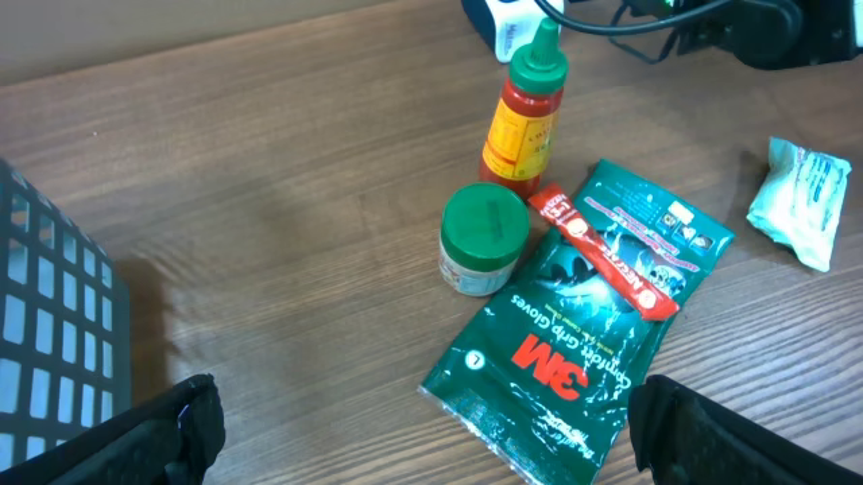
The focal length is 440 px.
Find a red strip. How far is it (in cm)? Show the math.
Position in the image: (649, 301)
Edge pixels: (539, 191), (668, 318)
Size in pixels = √((668 − 539)² + (318 − 191)²) = 181 px
Physical size ≈ 15.5 cm
Depth = focal length × physical size ÷ size in pixels = 440 × 15.5 ÷ 181 = 37.7 cm
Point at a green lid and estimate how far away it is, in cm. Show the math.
Position in the image: (487, 227)
Edge pixels: (484, 183), (484, 271)
Size in pixels = 271 − 183 = 88 px
Physical size ≈ 6.8 cm
Depth = focal length × physical size ÷ size in pixels = 440 × 6.8 ÷ 88 = 34.0 cm
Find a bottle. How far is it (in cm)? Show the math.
Position in the image: (517, 150)
Edge pixels: (501, 97), (556, 115)
Size in pixels = √((556 − 501)² + (115 − 97)²) = 58 px
Physical size ≈ 4.4 cm
Depth = focal length × physical size ÷ size in pixels = 440 × 4.4 ÷ 58 = 33.4 cm
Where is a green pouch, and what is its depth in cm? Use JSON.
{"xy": [541, 368], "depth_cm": 34.5}
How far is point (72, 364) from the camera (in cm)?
27.2
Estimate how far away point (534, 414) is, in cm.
33.0
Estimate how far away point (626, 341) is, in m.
0.354
